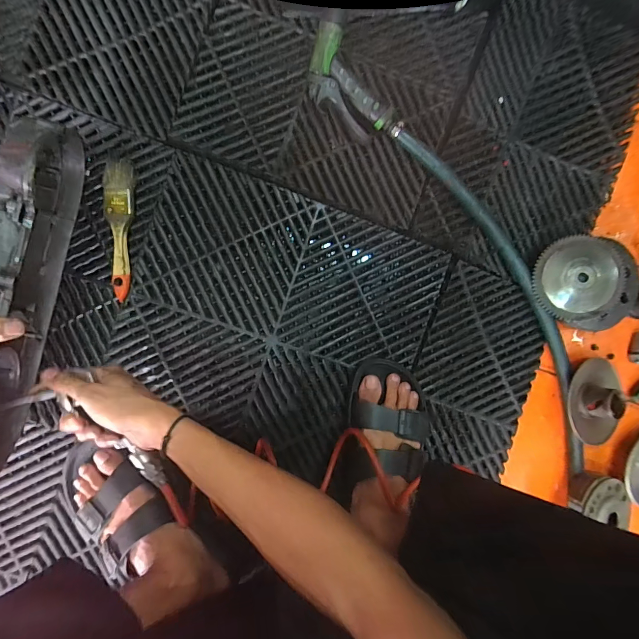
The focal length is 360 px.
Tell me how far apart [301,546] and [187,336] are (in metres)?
0.308

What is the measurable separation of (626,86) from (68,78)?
77.1 cm

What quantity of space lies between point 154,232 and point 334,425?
0.367 metres

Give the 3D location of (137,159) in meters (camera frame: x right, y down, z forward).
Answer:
(-0.239, -0.211, 0.481)

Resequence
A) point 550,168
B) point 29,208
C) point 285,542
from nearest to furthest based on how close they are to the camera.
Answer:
point 285,542 → point 29,208 → point 550,168

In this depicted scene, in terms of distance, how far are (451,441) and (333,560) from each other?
31.1 cm

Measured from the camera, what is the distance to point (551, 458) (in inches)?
21.07

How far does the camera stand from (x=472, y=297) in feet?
1.750

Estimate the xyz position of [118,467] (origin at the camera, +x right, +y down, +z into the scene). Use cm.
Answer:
(-25.4, 18.7, 46.1)

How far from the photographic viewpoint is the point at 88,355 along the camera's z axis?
0.490 m

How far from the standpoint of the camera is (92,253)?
48.8cm

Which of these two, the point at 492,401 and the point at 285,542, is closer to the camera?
the point at 285,542

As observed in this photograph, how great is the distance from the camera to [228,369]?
1.671ft

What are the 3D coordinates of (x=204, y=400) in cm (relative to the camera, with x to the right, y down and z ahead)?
(-15.9, 11.2, 50.7)

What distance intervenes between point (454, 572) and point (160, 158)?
58.1 cm

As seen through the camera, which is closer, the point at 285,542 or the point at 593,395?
the point at 285,542

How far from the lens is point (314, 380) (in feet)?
1.718

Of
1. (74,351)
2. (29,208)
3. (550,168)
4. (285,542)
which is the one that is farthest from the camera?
(550,168)

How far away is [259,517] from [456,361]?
0.356m

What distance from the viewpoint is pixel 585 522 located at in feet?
0.844

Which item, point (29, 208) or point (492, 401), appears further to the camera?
point (492, 401)

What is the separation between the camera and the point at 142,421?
1.239ft

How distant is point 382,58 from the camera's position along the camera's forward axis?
509 mm
